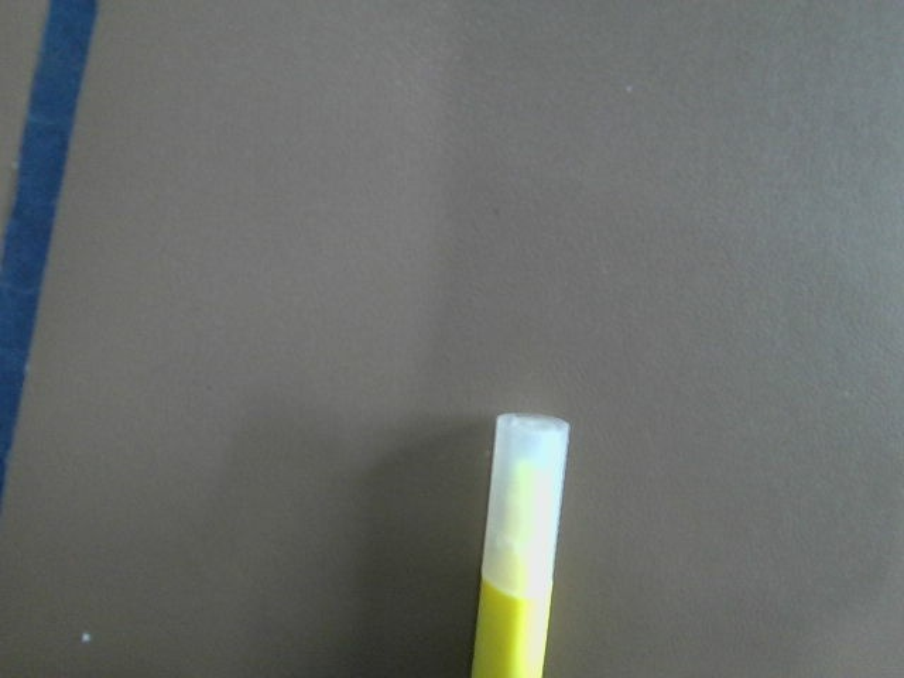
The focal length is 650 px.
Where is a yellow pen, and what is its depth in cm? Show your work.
Location: (531, 441)
Edges: (485, 544), (554, 551)
Apparent size = √((554 - 485)² + (551 - 544)²) = 69 px
Physical size ≈ 1.5 cm
Depth = focal length · physical size / apparent size = 650 · 1.5 / 69 = 14.1 cm
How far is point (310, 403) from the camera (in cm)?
14.4
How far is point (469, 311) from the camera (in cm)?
14.3
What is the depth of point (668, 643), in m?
0.152
